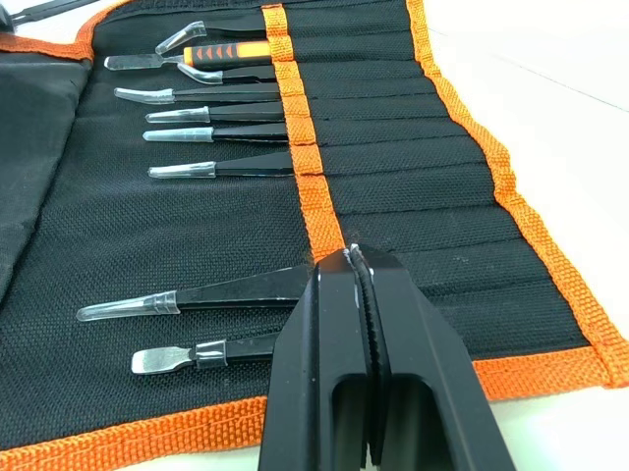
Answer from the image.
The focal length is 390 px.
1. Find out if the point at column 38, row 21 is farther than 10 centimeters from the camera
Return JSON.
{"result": true}
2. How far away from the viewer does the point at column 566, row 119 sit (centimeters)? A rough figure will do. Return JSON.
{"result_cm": 15}
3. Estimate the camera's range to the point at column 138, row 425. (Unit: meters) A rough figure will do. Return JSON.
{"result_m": 0.09}
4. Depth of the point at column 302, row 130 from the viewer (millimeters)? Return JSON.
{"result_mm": 145}
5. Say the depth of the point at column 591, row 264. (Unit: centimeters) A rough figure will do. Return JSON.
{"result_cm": 11}
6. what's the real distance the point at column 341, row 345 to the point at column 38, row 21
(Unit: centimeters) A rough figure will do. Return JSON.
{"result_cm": 24}
